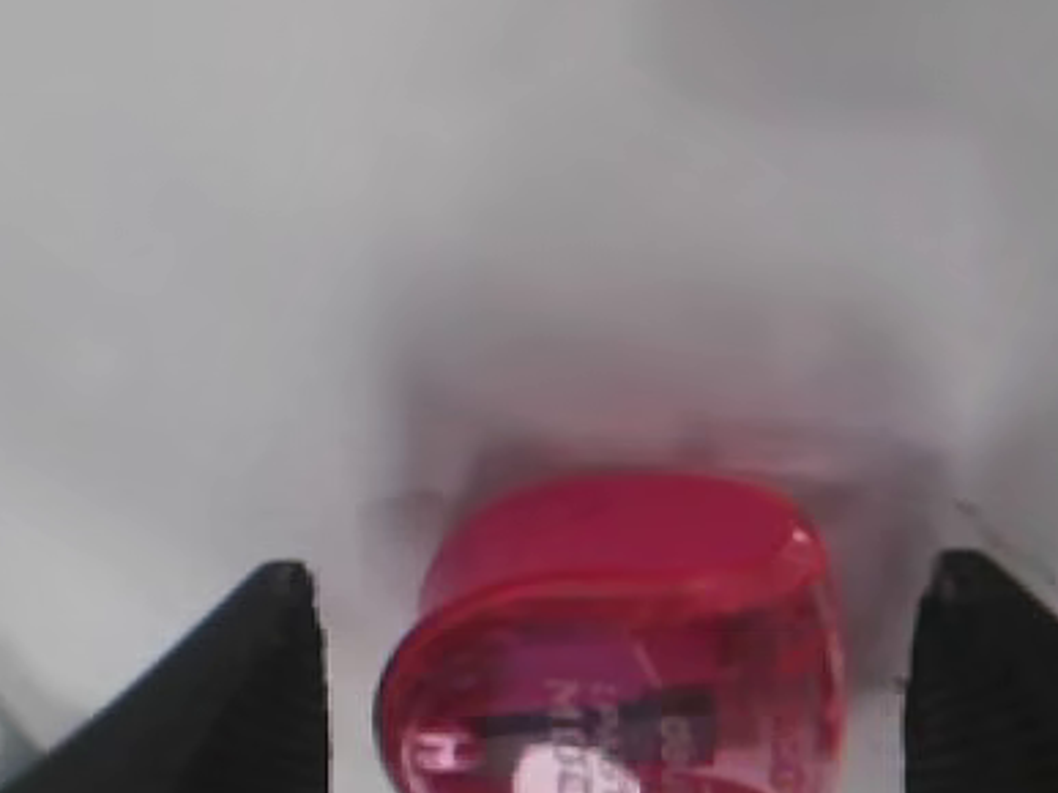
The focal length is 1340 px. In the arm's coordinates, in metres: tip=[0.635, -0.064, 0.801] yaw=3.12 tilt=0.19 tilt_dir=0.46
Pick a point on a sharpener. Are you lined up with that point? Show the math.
Sharpener: pixel (619, 698)
Going straight down, the gripper lands at: (610, 598)
Offset right in the image ≈ 0.002 m
Offset up in the image ≈ -0.002 m
Image right, in the arm's axes = (cos(yaw), sin(yaw)) = (cos(3.12), sin(3.12)) = (-1.000, 0.022)
Image up, in the arm's axes = (-sin(yaw), cos(yaw)) = (-0.022, -1.000)
Move = offset right × image right + offset up × image up = 0.002 × (-1.000, 0.022) + (-0.002) × (-0.022, -1.000) = (-0.002, 0.002) m
Target = tip + move = (0.635, -0.064) + (-0.002, 0.002) = (0.633, -0.062) m
Distance to move = √((-0.002)² + 0.002²) = 0.003 m
Lined up (within 0.02 m)? 0.003 < 0.02, so yes
